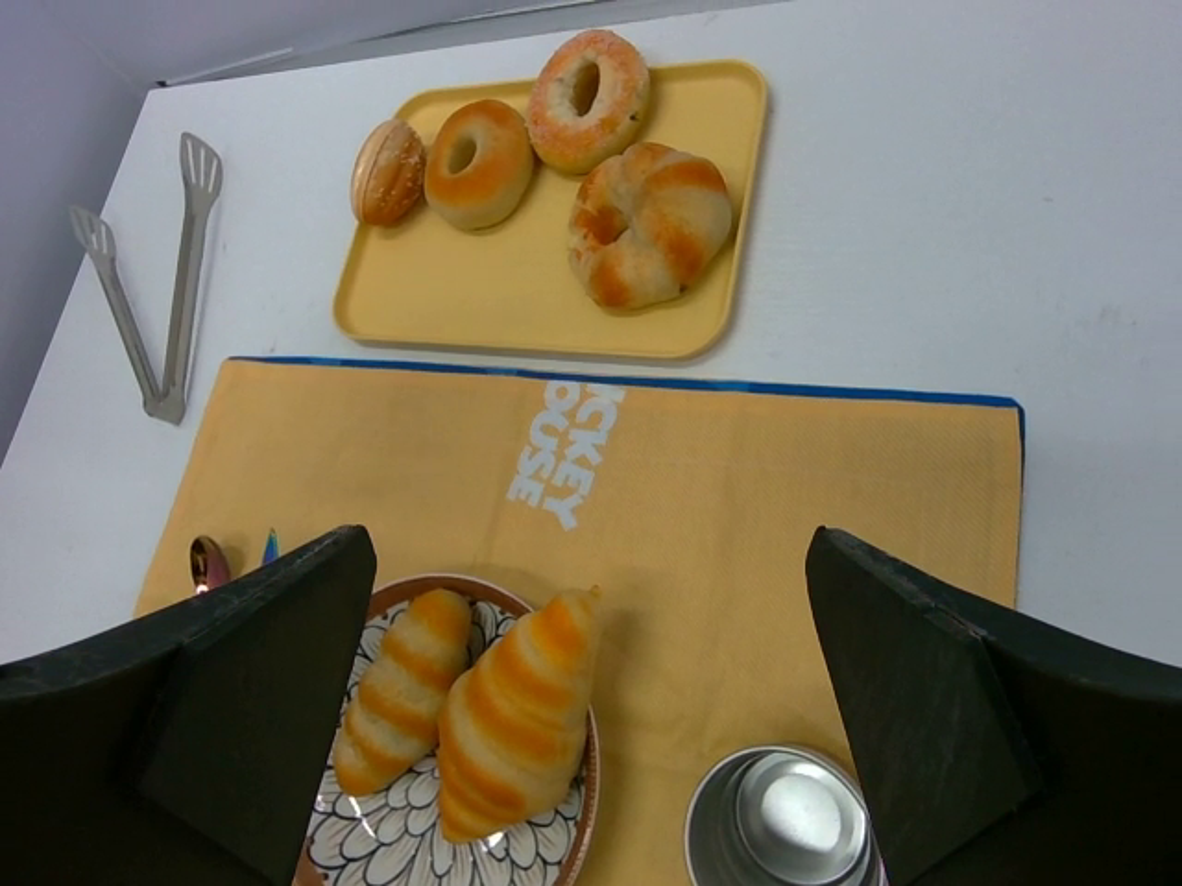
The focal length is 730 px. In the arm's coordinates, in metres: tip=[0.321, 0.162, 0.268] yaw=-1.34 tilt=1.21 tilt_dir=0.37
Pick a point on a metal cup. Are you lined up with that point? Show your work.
Metal cup: pixel (778, 816)
Spot straight below the gripper: (765, 632)
Offset right in the image ≈ 0.002 m
Offset up in the image ≈ -0.086 m
Image right, in the arm's axes = (cos(yaw), sin(yaw)) = (cos(-1.34), sin(-1.34)) = (0.229, -0.973)
Image up, in the arm's axes = (-sin(yaw), cos(yaw)) = (0.973, 0.229)
Move = offset right * image right + offset up * image up = 0.002 * (0.229, -0.973) + (-0.086) * (0.973, 0.229) = (-0.083, -0.022) m
New position = tip + move = (0.321, 0.162) + (-0.083, -0.022) = (0.238, 0.140) m
Distance to move = sqrt((-0.083)^2 + (-0.022)^2) = 0.086 m
Lined up (within 0.02 m)? 0.086 >= 0.02, so no
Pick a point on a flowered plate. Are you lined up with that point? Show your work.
Flowered plate: pixel (379, 838)
Spot straight below the gripper: (765, 632)
Offset right in the image ≈ -0.225 m
Offset up in the image ≈ -0.111 m
Image right, in the arm's axes = (cos(yaw), sin(yaw)) = (cos(-1.34), sin(-1.34)) = (0.229, -0.973)
Image up, in the arm's axes = (-sin(yaw), cos(yaw)) = (0.973, 0.229)
Move = offset right * image right + offset up * image up = -0.225 * (0.229, -0.973) + (-0.111) * (0.973, 0.229) = (-0.160, 0.194) m
New position = tip + move = (0.321, 0.162) + (-0.160, 0.194) = (0.161, 0.356) m
Distance to move = sqrt((-0.160)^2 + 0.194^2) = 0.251 m
Lined up (within 0.02 m)? 0.251 >= 0.02, so no
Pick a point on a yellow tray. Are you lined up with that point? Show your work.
Yellow tray: pixel (433, 285)
Spot straight below the gripper: (765, 632)
Offset right in the image ≈ -0.221 m
Offset up in the image ≈ 0.253 m
Image right, in the arm's axes = (cos(yaw), sin(yaw)) = (cos(-1.34), sin(-1.34)) = (0.229, -0.973)
Image up, in the arm's axes = (-sin(yaw), cos(yaw)) = (0.973, 0.229)
Move = offset right * image right + offset up * image up = -0.221 * (0.229, -0.973) + 0.253 * (0.973, 0.229) = (0.196, 0.273) m
New position = tip + move = (0.321, 0.162) + (0.196, 0.273) = (0.517, 0.435) m
Distance to move = sqrt(0.196^2 + 0.273^2) = 0.336 m
Lined up (within 0.02 m)? 0.336 >= 0.02, so no
